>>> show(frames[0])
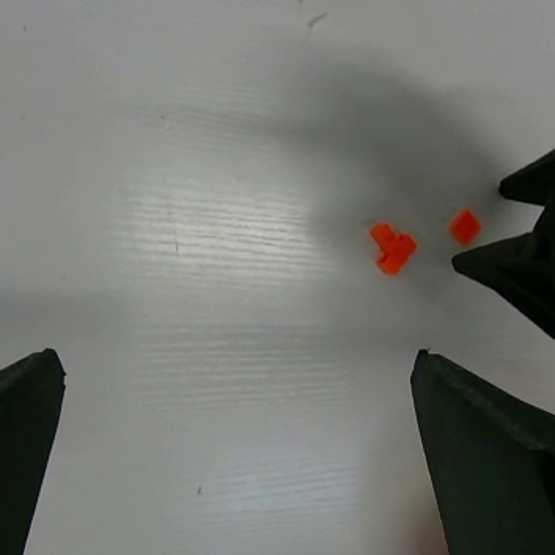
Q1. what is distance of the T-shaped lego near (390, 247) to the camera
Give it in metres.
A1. Roughly 0.355 m from the viewpoint.

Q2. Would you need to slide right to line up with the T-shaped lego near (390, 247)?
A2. yes

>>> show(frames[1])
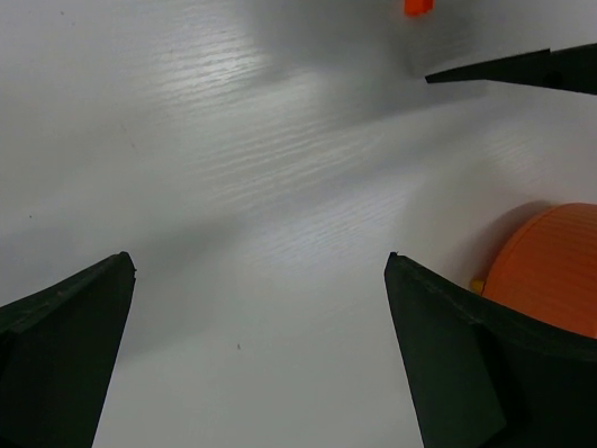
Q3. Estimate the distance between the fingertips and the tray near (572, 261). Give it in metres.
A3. 0.211 m.

